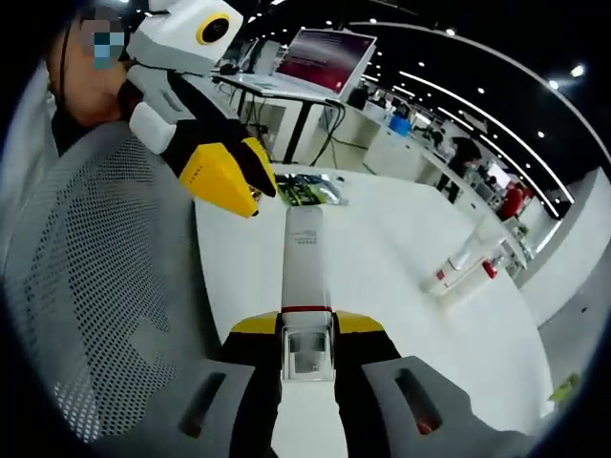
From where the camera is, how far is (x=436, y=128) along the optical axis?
167.04 inches

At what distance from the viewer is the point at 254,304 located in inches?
8.35

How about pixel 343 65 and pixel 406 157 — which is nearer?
pixel 343 65

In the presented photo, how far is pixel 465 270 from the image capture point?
0.274 meters

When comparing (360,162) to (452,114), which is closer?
(360,162)

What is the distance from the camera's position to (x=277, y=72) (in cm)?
59.3

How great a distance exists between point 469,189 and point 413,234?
2.660 meters

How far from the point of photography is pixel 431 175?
2803 mm

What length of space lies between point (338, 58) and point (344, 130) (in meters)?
3.289

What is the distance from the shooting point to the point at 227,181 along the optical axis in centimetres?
9.8

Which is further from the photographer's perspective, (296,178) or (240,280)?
(296,178)

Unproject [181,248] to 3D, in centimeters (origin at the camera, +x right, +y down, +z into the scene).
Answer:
(-16.4, 3.0, 22.7)

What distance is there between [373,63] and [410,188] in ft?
18.287

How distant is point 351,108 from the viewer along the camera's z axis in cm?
310.1

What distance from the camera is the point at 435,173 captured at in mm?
2804

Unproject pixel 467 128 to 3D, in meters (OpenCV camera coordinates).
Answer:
(4.243, -2.583, 3.621)

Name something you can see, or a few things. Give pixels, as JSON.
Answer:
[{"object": "clear cap", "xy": [307, 351]}]

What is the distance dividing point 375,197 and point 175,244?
0.487 m
